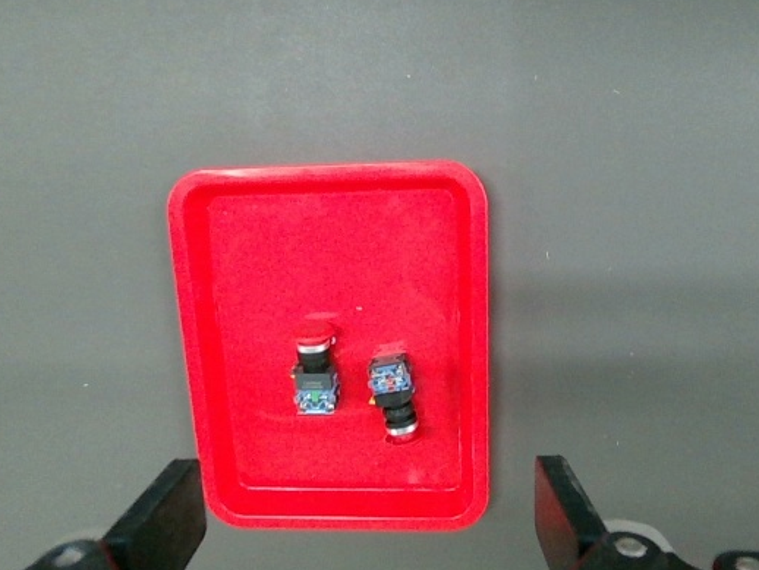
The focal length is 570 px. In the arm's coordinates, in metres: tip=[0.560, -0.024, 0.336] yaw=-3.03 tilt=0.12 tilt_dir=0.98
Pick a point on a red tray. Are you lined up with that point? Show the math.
Red tray: at (368, 248)
Spot straight below the gripper: (426, 281)
Offset right in the image ≈ -0.050 m
Offset up in the image ≈ 0.030 m
Image right, in the arm's axes = (cos(yaw), sin(yaw)) = (cos(-3.03), sin(-3.03)) = (-0.994, -0.111)
Image up, in the arm's axes = (-sin(yaw), cos(yaw)) = (0.111, -0.994)
Move = offset right * image right + offset up * image up = -0.050 * (-0.994, -0.111) + 0.030 * (0.111, -0.994) = (0.053, -0.024) m
Goal = tip + move = (0.560, -0.024) + (0.053, -0.024) = (0.613, -0.048) m
Length of the move = sqrt(0.053^2 + (-0.024)^2) = 0.058 m
Lined up (within 0.02 m)? 0.058 >= 0.02, so no
